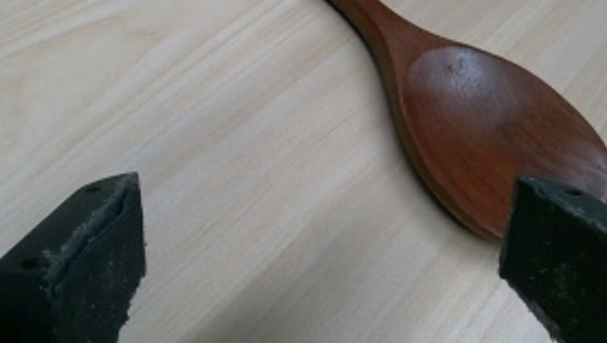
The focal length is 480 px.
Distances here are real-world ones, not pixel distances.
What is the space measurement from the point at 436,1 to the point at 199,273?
0.170m

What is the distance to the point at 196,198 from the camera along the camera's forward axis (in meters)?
0.159

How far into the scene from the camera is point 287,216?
0.164 meters

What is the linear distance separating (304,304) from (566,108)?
0.430 feet

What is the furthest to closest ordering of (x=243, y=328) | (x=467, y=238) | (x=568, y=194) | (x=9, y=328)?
1. (x=467, y=238)
2. (x=243, y=328)
3. (x=568, y=194)
4. (x=9, y=328)

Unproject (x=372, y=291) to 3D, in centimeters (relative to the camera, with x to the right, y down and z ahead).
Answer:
(2.3, 3.9, 15.8)

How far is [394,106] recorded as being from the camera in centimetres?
18.5

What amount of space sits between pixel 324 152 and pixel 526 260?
3.78 inches

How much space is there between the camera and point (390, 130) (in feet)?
0.620

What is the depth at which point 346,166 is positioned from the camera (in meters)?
0.178

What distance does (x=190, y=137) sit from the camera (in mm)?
169

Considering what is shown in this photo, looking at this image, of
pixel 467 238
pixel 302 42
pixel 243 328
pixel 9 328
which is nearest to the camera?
pixel 9 328

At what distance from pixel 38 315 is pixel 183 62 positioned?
0.444ft

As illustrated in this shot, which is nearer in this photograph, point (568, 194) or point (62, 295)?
point (62, 295)

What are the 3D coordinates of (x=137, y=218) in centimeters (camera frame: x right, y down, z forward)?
(-3.3, 0.9, 9.2)

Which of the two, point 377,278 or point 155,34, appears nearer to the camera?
point 377,278

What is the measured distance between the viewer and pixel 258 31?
198 millimetres

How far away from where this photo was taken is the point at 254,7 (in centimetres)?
20.4

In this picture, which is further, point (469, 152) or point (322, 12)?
point (322, 12)

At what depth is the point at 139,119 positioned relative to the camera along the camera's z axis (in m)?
0.168

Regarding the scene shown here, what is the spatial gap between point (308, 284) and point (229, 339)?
3.0 centimetres

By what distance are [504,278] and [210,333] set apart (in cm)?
8.5

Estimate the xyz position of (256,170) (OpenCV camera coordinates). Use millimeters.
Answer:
(-17, 0, 169)
